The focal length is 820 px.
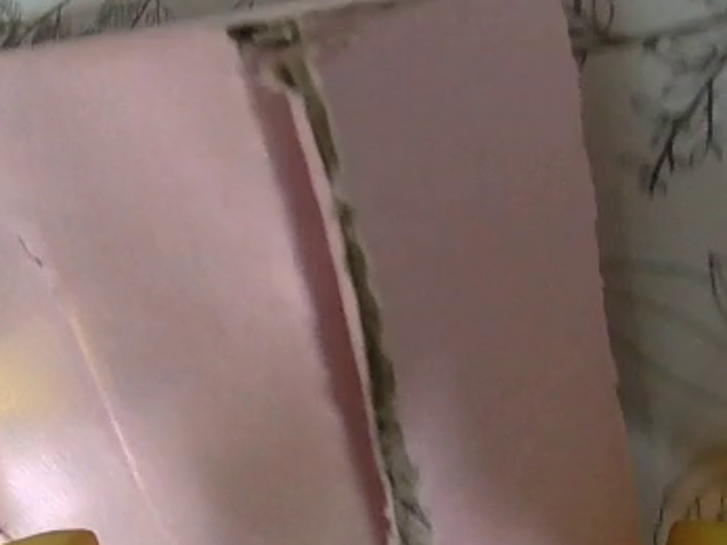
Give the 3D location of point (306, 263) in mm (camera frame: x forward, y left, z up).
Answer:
(68, 5, 1)

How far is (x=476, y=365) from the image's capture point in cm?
7.4

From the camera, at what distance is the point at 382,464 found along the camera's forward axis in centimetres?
7.4

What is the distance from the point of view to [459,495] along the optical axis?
0.076m

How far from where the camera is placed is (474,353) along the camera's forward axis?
0.074m

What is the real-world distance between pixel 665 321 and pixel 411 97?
0.142ft

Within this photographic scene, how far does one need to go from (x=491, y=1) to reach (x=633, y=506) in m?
0.059

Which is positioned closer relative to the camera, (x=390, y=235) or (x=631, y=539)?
(x=390, y=235)

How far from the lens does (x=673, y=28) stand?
0.077 meters

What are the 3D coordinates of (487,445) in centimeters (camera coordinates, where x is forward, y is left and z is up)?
(7.7, -1.2, -1.6)

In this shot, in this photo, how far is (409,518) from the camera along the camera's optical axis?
76 mm

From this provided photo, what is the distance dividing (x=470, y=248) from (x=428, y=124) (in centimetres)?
1.2

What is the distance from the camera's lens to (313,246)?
6.7cm

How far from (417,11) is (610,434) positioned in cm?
5.0

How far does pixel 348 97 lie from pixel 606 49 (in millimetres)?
35

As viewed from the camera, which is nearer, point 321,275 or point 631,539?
point 321,275

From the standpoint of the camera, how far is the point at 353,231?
0.212ft

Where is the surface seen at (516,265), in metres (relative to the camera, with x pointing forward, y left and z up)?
(0.075, -0.014, 0.001)

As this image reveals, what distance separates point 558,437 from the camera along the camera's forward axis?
8.3cm

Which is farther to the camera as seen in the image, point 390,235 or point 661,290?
point 661,290
